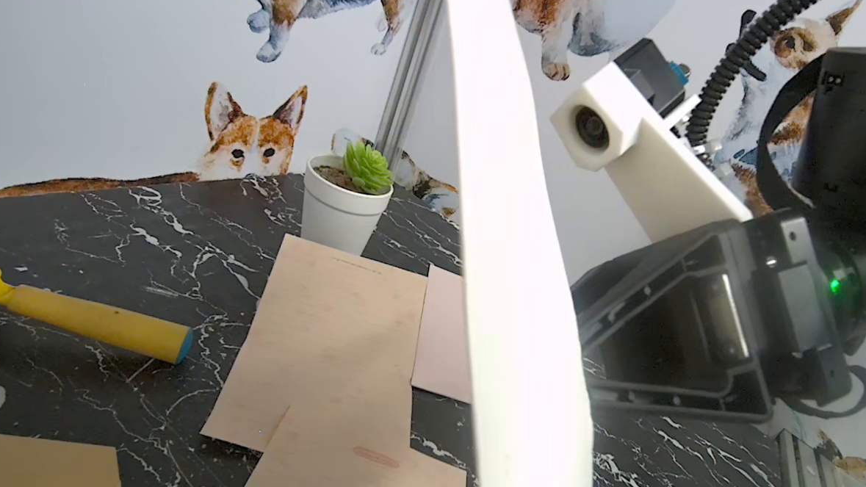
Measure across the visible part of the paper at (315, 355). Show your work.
Physical size ≈ 13.7 cm
Edge pixels: (248, 335), (410, 385)
Apparent size = √((410 − 248)² + (385 − 335)²) = 170 px
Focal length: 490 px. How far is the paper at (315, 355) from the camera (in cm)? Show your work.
Depth = focal length × physical size / apparent size = 490 × 13.7 / 170 = 39.5 cm
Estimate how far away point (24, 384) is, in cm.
29.7
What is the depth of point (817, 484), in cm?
57.2
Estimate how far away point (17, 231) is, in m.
0.393
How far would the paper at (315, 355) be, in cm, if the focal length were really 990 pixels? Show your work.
Depth = focal length × physical size / apparent size = 990 × 13.7 / 170 = 79.8 cm
